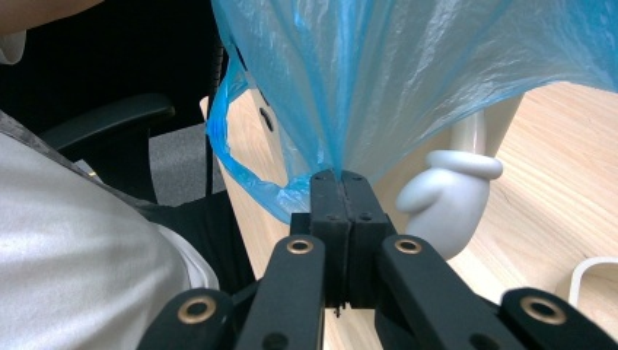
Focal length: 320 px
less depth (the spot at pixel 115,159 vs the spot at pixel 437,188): spot at pixel 437,188
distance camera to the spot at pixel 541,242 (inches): 12
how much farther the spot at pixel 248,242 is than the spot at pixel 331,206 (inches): 11
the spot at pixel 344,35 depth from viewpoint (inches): 4
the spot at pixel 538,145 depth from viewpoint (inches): 16
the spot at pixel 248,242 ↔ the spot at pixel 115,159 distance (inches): 11
